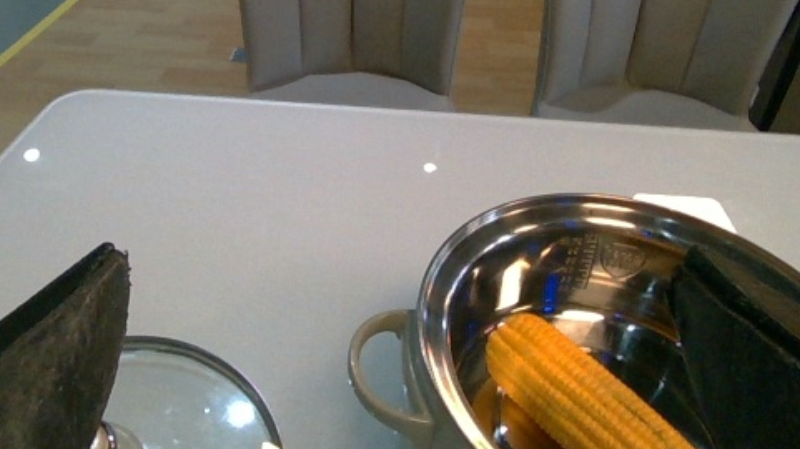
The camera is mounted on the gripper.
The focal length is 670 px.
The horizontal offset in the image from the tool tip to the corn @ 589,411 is 13.4 centimetres right.
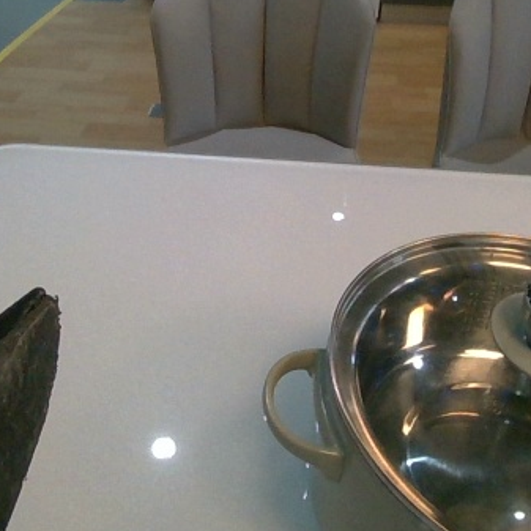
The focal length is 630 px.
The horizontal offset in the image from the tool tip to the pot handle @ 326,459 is 2.9 centimetres right.
